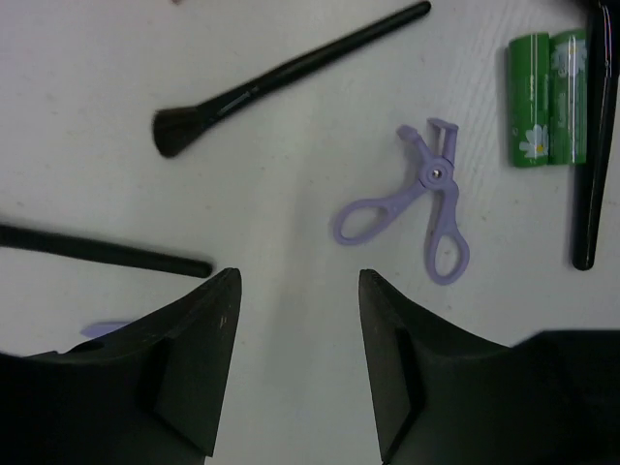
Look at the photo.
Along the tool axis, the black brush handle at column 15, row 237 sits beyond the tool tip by 3.0 in.
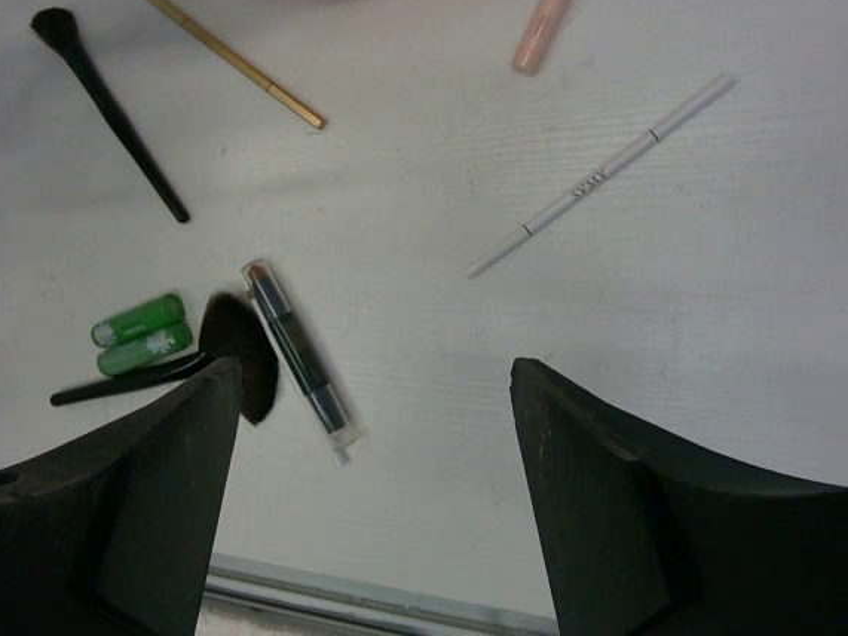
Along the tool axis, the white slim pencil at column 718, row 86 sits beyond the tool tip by 6.3 in.
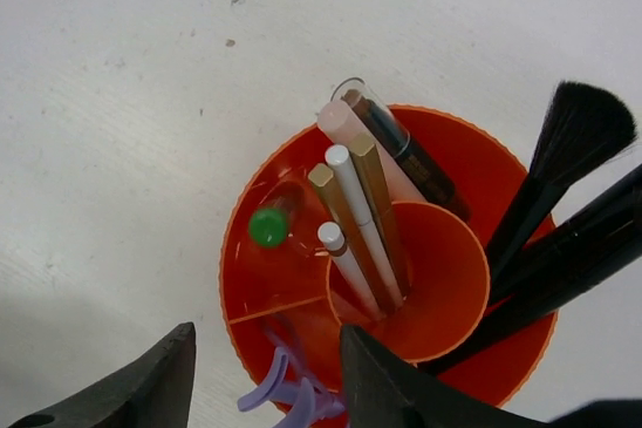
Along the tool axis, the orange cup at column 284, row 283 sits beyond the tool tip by 2.3 in.
